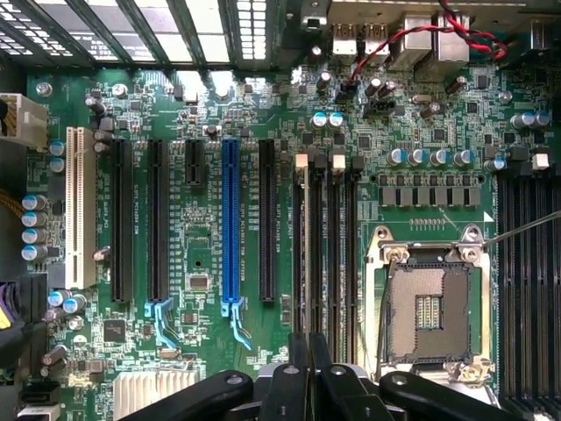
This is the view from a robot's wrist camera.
Give the depth of the CPU socket located at (429, 306) relative to the camera. I need it in millimeters. Roughly is fine. Answer: ~204 mm
From the point at (349, 15), how far is the CPU socket located at (429, 306) (millimeters)? Roughly is fine. Answer: ~169 mm
Guess how far the point at (349, 15) is from the lens. I need it in millimeters. Roughly is fine. Answer: ~178 mm
Report the depth value at the point at (191, 82). I need it in millimeters. Roughly is fine. Answer: ~200 mm
does the point at (443, 396) sit closer to the lens than the point at (264, 271) does Answer: yep
Work out whether the point at (273, 61) or the point at (117, 35) is the more distant one. Answer: the point at (273, 61)
